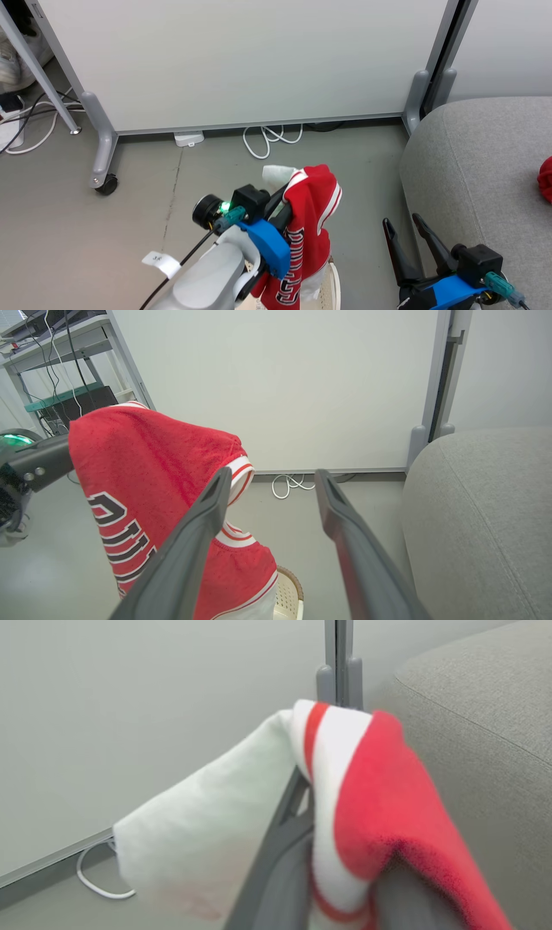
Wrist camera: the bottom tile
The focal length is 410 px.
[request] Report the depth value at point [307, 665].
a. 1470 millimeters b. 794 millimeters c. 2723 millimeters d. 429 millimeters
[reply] b.
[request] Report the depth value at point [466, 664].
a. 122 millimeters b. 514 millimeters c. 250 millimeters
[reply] b.
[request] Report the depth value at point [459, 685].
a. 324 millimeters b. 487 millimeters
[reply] b.
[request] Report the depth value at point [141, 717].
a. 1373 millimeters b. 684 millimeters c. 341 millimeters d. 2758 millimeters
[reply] b.
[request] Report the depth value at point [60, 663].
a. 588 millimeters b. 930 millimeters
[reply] a.
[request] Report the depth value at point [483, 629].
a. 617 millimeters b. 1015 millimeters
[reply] b.
